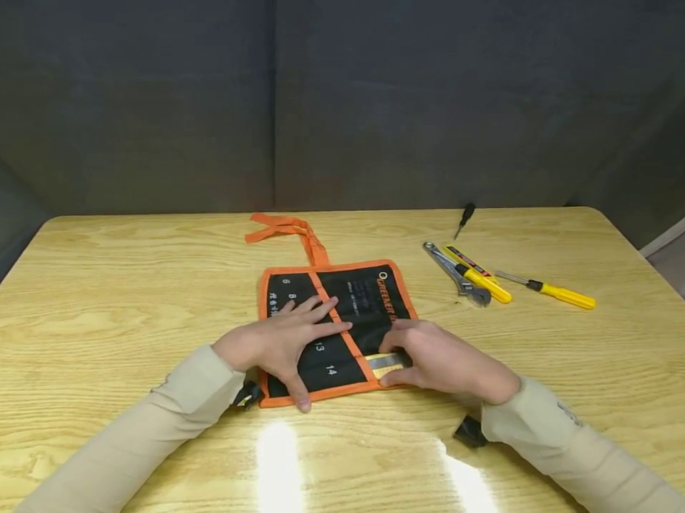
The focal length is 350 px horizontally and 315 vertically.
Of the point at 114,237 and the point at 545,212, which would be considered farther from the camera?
the point at 545,212

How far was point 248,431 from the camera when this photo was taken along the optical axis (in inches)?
14.74

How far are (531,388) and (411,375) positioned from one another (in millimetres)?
111

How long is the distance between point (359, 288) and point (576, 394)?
0.295 metres

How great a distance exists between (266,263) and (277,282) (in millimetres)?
51

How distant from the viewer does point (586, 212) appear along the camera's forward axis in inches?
25.95

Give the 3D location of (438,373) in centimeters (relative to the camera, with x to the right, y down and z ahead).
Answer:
(9.3, 12.6, 34.3)

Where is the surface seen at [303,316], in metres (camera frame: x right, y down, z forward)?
(-0.047, 0.080, 0.416)

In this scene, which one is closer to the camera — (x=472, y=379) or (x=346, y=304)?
(x=472, y=379)

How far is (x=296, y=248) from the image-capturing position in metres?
0.554

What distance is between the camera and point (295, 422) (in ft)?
1.256

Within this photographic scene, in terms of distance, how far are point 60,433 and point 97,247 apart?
30.8 cm

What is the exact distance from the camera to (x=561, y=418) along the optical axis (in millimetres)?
308

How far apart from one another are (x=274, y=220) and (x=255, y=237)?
0.166ft

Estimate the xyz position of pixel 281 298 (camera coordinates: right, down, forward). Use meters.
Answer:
(-0.085, 0.065, 0.486)

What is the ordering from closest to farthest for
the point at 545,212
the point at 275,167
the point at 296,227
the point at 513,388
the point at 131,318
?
the point at 513,388, the point at 131,318, the point at 275,167, the point at 296,227, the point at 545,212

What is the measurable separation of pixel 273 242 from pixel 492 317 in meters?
0.347

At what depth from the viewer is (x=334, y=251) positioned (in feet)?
1.833

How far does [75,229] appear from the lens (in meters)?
0.570

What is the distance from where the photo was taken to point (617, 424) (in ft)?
1.312

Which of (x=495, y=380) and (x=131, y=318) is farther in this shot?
(x=131, y=318)

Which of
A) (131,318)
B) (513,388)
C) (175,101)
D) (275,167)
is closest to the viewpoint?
(513,388)

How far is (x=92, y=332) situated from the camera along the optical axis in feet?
1.456
